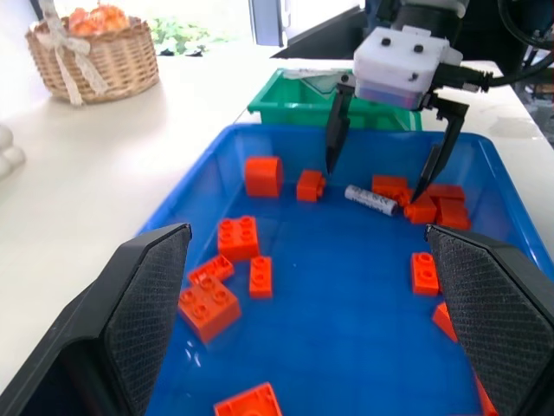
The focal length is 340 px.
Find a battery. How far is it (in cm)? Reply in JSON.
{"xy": [377, 203], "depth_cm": 29.0}
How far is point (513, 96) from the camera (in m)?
0.501
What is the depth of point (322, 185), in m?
0.321
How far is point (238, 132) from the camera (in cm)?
32.5
